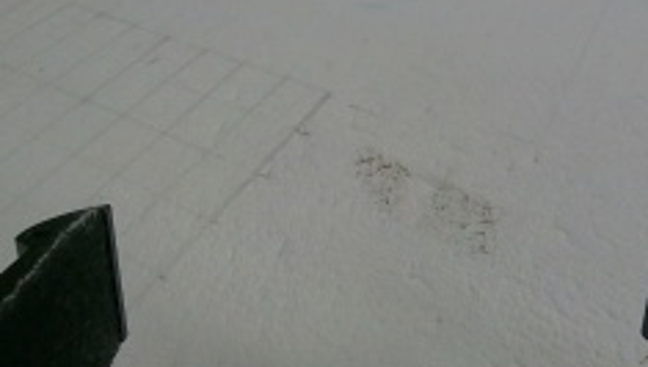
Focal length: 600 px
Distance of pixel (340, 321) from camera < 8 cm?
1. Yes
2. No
2
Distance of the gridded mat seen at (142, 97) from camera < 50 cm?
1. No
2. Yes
2
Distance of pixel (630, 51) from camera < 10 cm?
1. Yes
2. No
2
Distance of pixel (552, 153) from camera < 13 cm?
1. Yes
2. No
2
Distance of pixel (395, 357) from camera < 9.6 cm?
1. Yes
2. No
2
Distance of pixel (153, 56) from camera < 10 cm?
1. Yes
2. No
2
